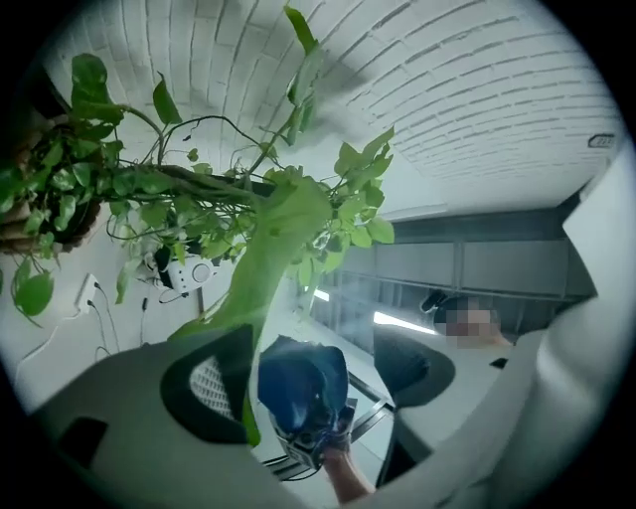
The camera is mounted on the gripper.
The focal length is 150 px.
### How far is pixel x=385, y=319 from where the picture was taken?
2.25 m.

### Depth of pixel x=401, y=245 minus depth of pixel x=346, y=186?
1.64 m.

### When you look at this photo, can you tell me which of the two, pixel x=418, y=143 or pixel x=353, y=299, is positioned farther away from the camera that took it?
Pixel x=353, y=299.

### distance pixel x=346, y=186 and pixel x=341, y=126
0.33 m.

### Say which is more distant from the camera: pixel x=341, y=126 or pixel x=340, y=327.
Pixel x=340, y=327.

